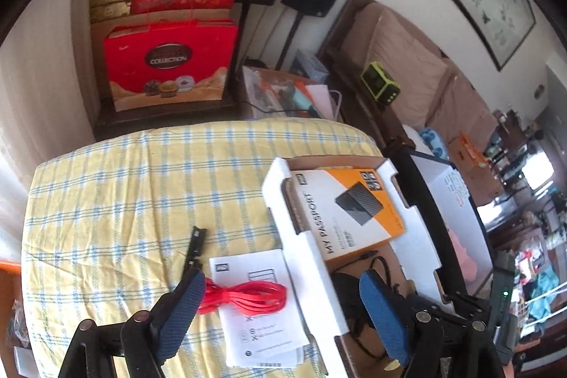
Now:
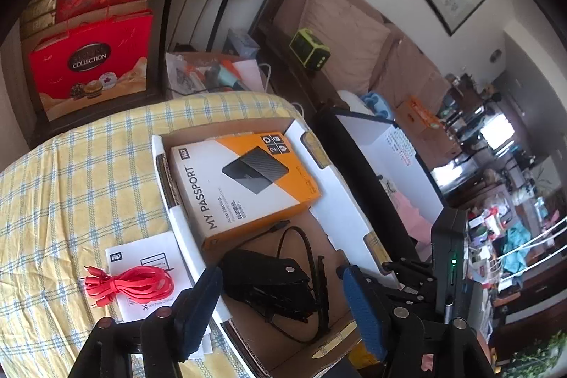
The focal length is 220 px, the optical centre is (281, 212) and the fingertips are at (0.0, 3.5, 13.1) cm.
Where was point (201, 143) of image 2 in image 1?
[314, 171]
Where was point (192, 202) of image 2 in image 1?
[313, 227]
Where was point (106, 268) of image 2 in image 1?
[210, 277]
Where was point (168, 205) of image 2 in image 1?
[295, 227]
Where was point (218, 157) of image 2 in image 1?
[331, 187]
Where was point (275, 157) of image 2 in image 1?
[373, 194]
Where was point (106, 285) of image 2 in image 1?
[218, 295]
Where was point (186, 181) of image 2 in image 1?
[305, 206]
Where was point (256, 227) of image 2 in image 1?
[356, 254]
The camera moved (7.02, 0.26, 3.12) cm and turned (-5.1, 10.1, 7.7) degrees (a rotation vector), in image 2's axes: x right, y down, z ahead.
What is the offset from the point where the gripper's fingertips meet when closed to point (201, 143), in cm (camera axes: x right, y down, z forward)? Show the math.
Match in image 1: (314, 171)
Lens distortion: too large to triangulate
Estimated depth: about 20.7 cm
Right of the camera: about -8.3 cm
Down from the camera: about -7.2 cm
From the fingertips = (right, down, depth) - fingertips = (-8.3, -7.2, 20.7) - (0.0, 3.5, 13.1) = (-8.3, -10.7, 7.6) cm
Between the fingers? no
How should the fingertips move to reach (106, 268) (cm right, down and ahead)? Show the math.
Match in image 1: (210, 277)
Lens distortion: too large to triangulate
Estimated depth: about 15.5 cm
Right of the camera: about -16.7 cm
Down from the camera: about 5.3 cm
From the fingertips = (right, down, depth) - fingertips = (-16.7, 5.3, 15.5) - (0.0, 3.5, 13.1) = (-16.7, 1.8, 2.4) cm
Between the fingers? no
